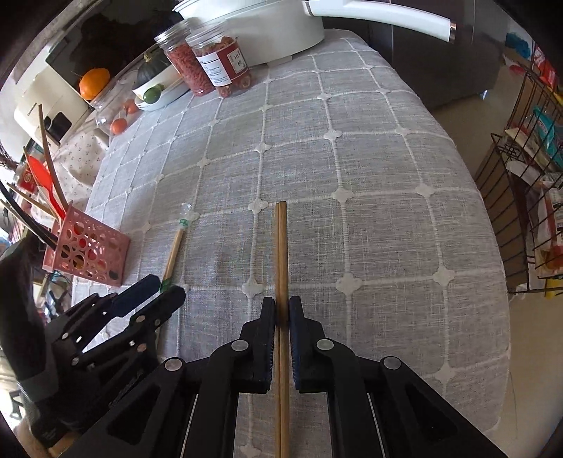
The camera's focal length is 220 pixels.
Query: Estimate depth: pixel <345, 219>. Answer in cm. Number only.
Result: 15.9
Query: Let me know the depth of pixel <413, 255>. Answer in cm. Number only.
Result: 13.6
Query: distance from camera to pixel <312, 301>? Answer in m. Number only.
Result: 0.148
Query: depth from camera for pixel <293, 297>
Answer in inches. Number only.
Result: 4.6
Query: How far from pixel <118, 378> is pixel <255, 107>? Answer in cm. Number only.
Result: 29.4
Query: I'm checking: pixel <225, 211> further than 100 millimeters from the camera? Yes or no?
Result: Yes
